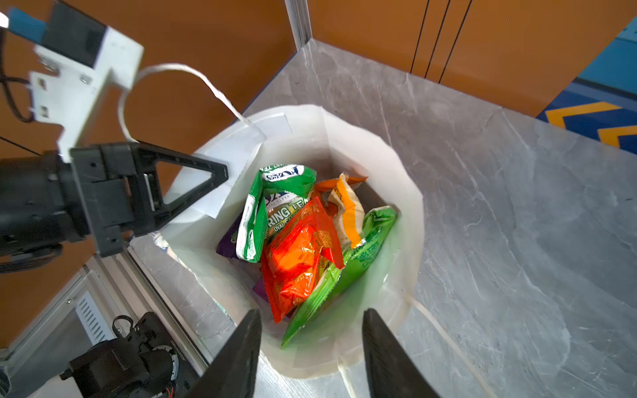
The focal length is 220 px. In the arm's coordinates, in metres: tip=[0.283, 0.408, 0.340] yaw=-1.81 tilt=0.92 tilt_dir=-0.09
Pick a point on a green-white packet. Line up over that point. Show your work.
Green-white packet: at (255, 213)
Where the gripper would land: (348, 311)
Gap right in the image ≈ -0.066 m
Gap up in the image ≈ 0.078 m
Image right, in the arm's axes = (cos(yaw), sin(yaw)) = (cos(-1.81), sin(-1.81)) = (-0.237, -0.972)
Image up, in the arm's axes = (-sin(yaw), cos(yaw)) = (0.972, -0.237)
Move = gap right · image right + gap up · image up = -0.066 · (-0.237, -0.972) + 0.078 · (0.972, -0.237) = (0.091, 0.046) m
New position = tip + move = (0.283, 0.408) + (0.091, 0.046) = (0.374, 0.454) m
Length of the move = √(0.091² + 0.046²) = 0.102 m
Already lined up (within 0.02 m)? 0.102 ≥ 0.02, so no
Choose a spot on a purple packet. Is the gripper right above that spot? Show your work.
Purple packet: at (225, 246)
Where the gripper would land: (348, 311)
Gap right in the image ≈ -0.145 m
Gap up in the image ≈ 0.072 m
Image right, in the arm's axes = (cos(yaw), sin(yaw)) = (cos(-1.81), sin(-1.81)) = (-0.237, -0.972)
Image up, in the arm's axes = (-sin(yaw), cos(yaw)) = (0.972, -0.237)
Move = gap right · image right + gap up · image up = -0.145 · (-0.237, -0.972) + 0.072 · (0.972, -0.237) = (0.104, 0.124) m
New position = tip + move = (0.283, 0.408) + (0.104, 0.124) = (0.387, 0.532) m
Length of the move = √(0.104² + 0.124²) = 0.162 m
Lined up (within 0.02 m)? 0.162 ≥ 0.02, so no
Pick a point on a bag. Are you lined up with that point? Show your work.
Bag: at (412, 206)
Where the gripper would land: (348, 311)
Gap right in the image ≈ 0.068 m
Gap up in the image ≈ 0.075 m
Image right, in the arm's axes = (cos(yaw), sin(yaw)) = (cos(-1.81), sin(-1.81)) = (-0.237, -0.972)
Image up, in the arm's axes = (-sin(yaw), cos(yaw)) = (0.972, -0.237)
Move = gap right · image right + gap up · image up = 0.068 · (-0.237, -0.972) + 0.075 · (0.972, -0.237) = (0.057, -0.084) m
New position = tip + move = (0.283, 0.408) + (0.057, -0.084) = (0.340, 0.324) m
Length of the move = √(0.057² + (-0.084)²) = 0.102 m
Lined up (within 0.02 m)? 0.102 ≥ 0.02, so no
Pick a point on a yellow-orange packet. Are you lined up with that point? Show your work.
Yellow-orange packet: at (348, 206)
Where the gripper would land: (348, 311)
Gap right in the image ≈ 0.015 m
Gap up in the image ≈ 0.095 m
Image right, in the arm's axes = (cos(yaw), sin(yaw)) = (cos(-1.81), sin(-1.81)) = (-0.237, -0.972)
Image up, in the arm's axes = (-sin(yaw), cos(yaw)) = (0.972, -0.237)
Move = gap right · image right + gap up · image up = 0.015 · (-0.237, -0.972) + 0.095 · (0.972, -0.237) = (0.089, -0.037) m
New position = tip + move = (0.283, 0.408) + (0.089, -0.037) = (0.372, 0.371) m
Length of the move = √(0.089² + (-0.037)²) = 0.096 m
Lined up (within 0.02 m)? 0.096 ≥ 0.02, so no
